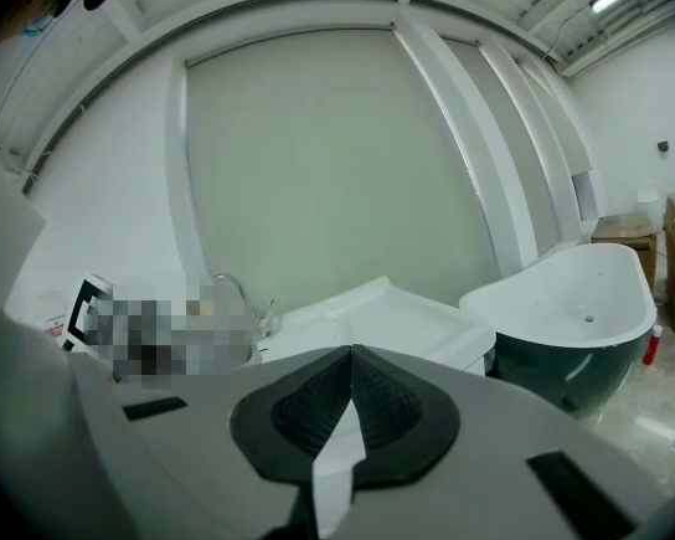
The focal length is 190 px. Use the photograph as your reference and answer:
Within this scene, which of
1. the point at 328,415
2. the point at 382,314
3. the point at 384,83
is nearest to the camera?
the point at 328,415

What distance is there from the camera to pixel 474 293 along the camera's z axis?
70.6 centimetres

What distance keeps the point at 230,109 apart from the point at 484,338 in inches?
55.15

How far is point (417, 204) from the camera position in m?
0.890

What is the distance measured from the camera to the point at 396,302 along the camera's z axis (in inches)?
23.09

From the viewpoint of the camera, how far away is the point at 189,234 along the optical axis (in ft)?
2.454

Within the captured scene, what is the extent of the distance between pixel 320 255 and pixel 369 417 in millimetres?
797

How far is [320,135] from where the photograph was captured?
81.5 cm

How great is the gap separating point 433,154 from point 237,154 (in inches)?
42.19

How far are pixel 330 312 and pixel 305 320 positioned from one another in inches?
3.88

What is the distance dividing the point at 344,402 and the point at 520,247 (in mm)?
1284

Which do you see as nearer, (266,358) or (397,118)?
(266,358)

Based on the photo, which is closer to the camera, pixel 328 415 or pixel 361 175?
pixel 328 415

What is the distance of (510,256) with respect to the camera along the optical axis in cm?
87.1

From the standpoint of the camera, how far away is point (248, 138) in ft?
2.566

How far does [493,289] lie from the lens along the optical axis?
2.337 feet

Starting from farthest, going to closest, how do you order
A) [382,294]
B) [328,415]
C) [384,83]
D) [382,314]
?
[384,83] > [382,294] > [382,314] > [328,415]

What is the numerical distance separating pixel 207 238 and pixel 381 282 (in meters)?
0.828

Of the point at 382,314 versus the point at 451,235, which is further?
the point at 451,235

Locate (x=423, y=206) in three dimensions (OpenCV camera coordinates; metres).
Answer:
(0.456, -0.332, 0.895)

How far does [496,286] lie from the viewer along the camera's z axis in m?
0.723

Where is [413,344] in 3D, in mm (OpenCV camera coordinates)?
(147, 148, 340)

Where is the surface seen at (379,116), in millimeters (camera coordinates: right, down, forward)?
(222, -858, 834)
